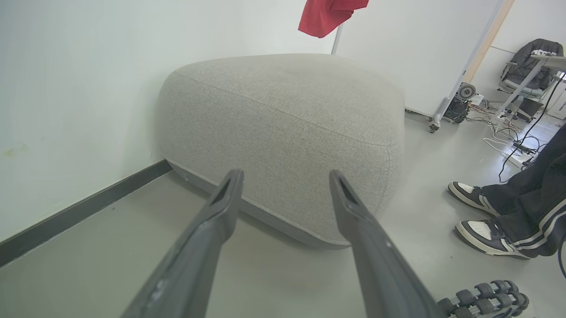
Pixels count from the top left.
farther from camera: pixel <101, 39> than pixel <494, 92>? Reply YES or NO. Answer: NO
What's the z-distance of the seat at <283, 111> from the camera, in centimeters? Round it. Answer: Somewhere near 39 centimeters.
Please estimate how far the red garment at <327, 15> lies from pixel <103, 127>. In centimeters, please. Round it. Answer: Roughly 51 centimeters in a straight line.
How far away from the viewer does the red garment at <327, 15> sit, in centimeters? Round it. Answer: Roughly 40 centimeters.
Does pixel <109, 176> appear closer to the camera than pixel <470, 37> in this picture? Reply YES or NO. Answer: YES
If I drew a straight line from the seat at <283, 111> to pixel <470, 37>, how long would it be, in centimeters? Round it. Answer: They're about 164 centimeters apart.
